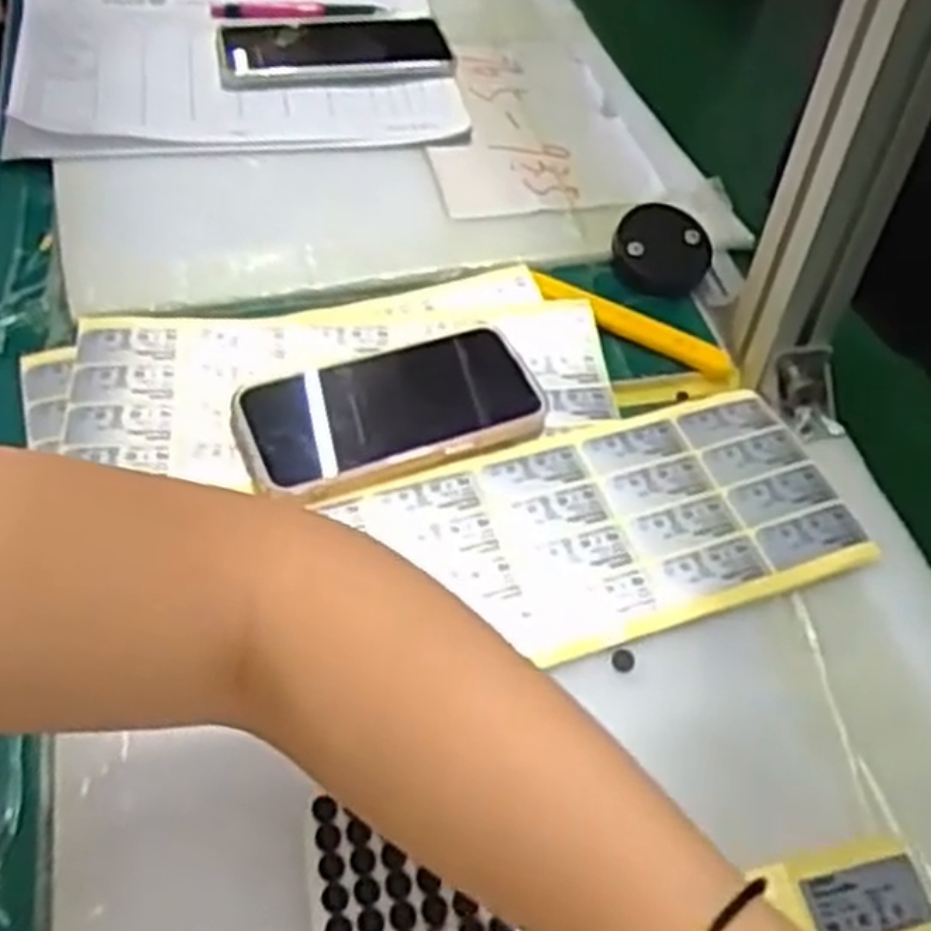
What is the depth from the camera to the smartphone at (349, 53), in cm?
82.1
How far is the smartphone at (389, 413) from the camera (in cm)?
57.8
